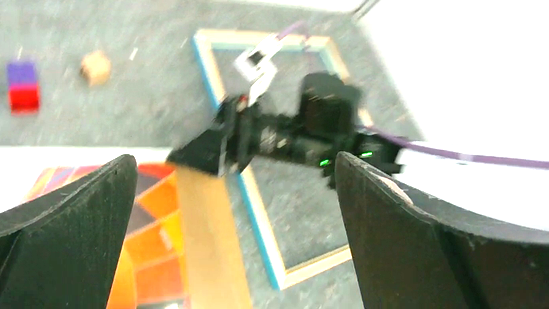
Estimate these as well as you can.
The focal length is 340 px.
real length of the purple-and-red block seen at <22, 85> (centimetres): 6.5
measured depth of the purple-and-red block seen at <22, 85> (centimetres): 42.3
